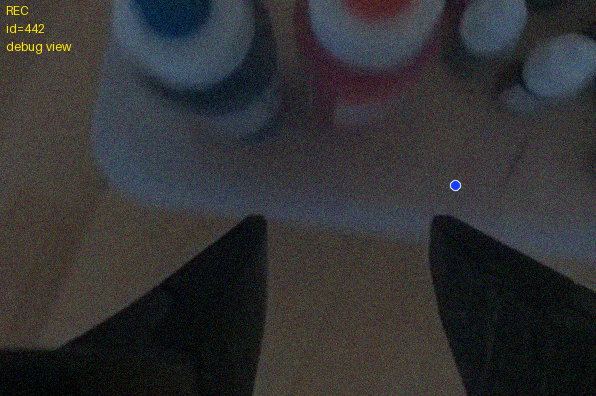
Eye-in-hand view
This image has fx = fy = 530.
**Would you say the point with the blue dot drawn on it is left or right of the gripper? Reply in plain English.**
Right, judging by the image.

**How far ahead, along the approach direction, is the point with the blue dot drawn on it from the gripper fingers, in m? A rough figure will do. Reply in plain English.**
Looks like 0.08 meters.

